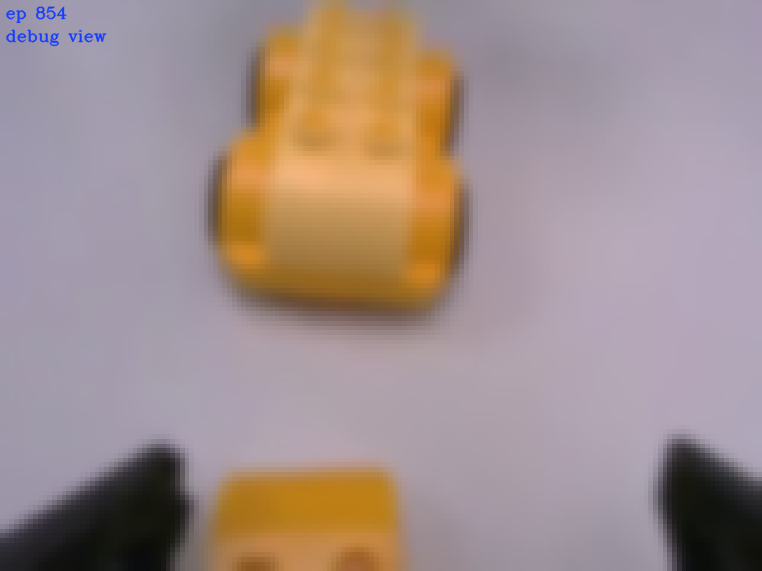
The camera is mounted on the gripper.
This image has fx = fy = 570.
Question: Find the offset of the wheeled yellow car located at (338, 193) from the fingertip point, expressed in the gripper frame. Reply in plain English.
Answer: Roughly 18 mm left, 34 mm up and 48 mm forward.

